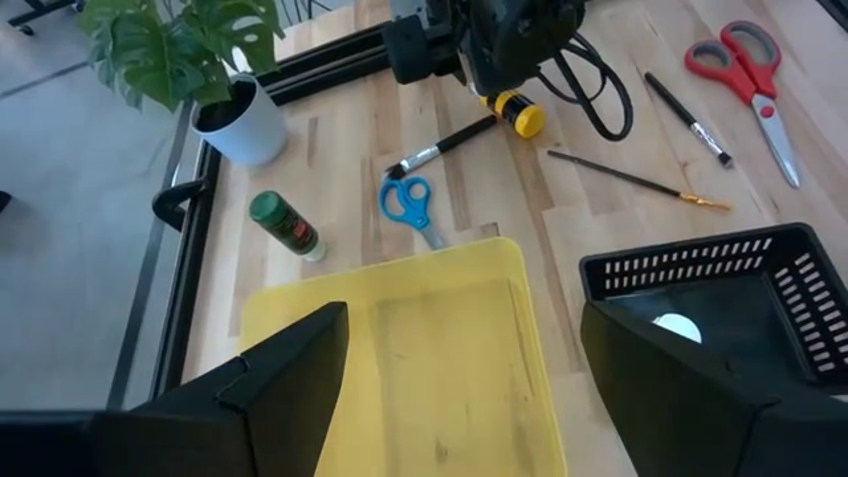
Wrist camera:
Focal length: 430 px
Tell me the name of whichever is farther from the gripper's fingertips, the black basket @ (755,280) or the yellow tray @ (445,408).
the black basket
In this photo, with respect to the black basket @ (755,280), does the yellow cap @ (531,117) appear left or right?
left
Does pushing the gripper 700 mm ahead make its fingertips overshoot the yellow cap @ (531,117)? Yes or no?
yes
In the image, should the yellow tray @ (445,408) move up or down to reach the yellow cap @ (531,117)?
up
